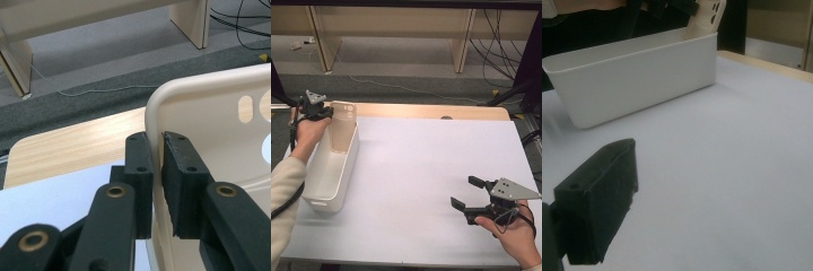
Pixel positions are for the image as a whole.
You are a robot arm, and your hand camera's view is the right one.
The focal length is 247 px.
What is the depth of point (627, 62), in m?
0.356
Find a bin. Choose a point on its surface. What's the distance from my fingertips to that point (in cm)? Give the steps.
Where the fingertips would meet: at (728, 149), depth ≈ 11.2 cm
Bin: at (632, 77), depth ≈ 37.1 cm
Ahead = object depth - fingertip depth = 37.1 - 11.2 = 25.9 cm
Right of the fingertips ≈ -12.4 cm
Down from the fingertips ≈ -9.5 cm
Distance = √(ahead² + right² + down²) = √(25.9² + (-12.4)² + (-9.5)²) = 30.2 cm
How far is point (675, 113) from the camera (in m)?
0.413
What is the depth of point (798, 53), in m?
1.751
